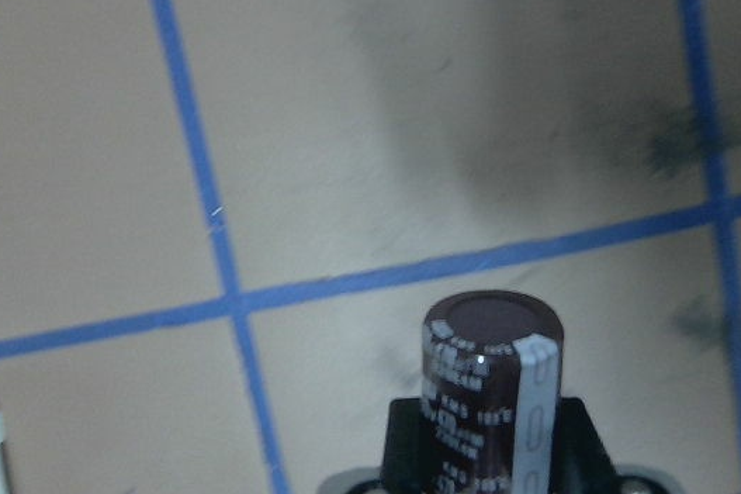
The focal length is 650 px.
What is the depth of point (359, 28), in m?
0.31
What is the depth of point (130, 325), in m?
0.34
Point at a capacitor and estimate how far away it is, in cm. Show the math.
Location: (491, 342)
Opposite edges: (422, 413), (554, 418)
Apparent size = sqrt((554 - 422)^2 + (418 - 413)^2) = 132 px
Actual size ≈ 2.8 cm
Distance = focal length * actual size / apparent size = 650 * 2.8 / 132 = 13.8 cm
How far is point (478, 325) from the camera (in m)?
0.14
